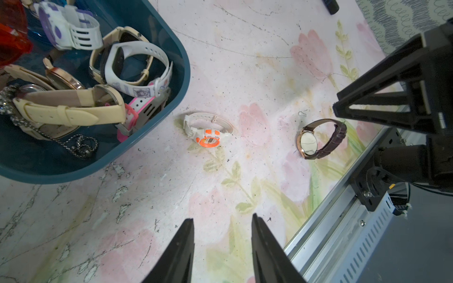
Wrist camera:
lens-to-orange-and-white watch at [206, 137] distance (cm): 19.0
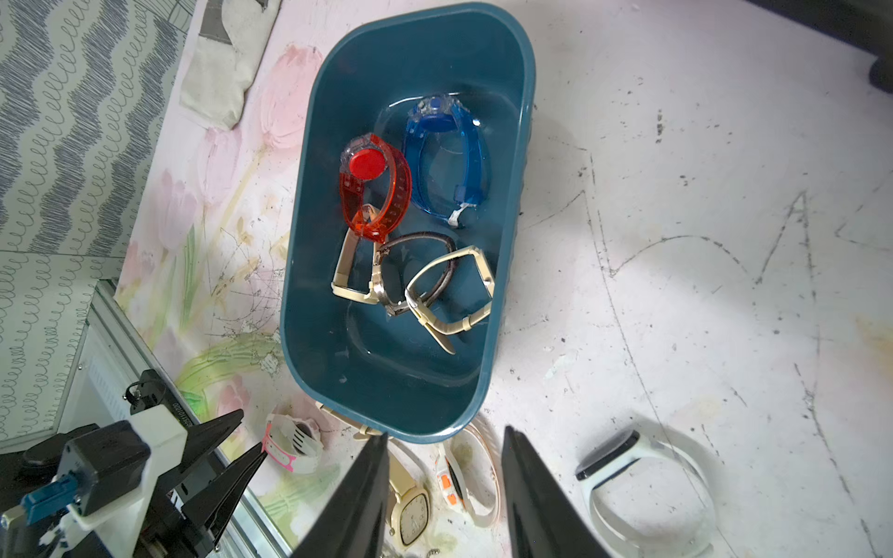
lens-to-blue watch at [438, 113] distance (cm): 22.1
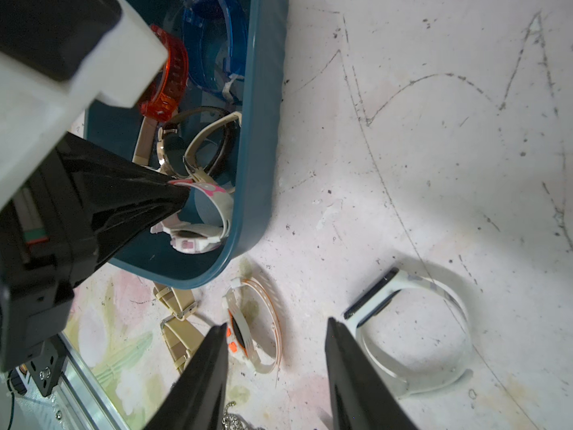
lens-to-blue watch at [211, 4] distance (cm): 21.9
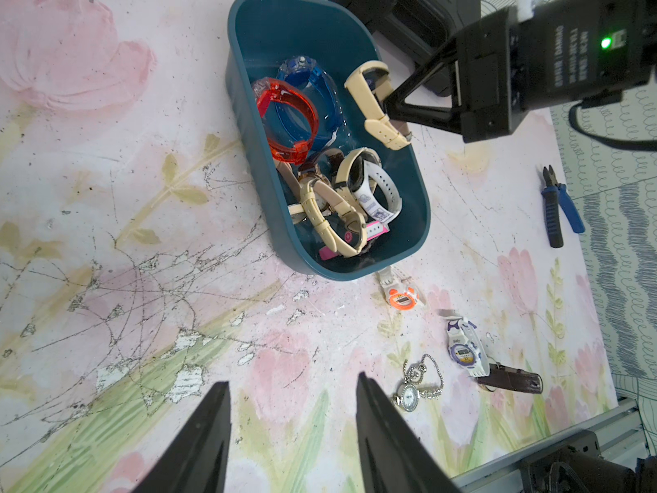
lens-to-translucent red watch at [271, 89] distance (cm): 25.9
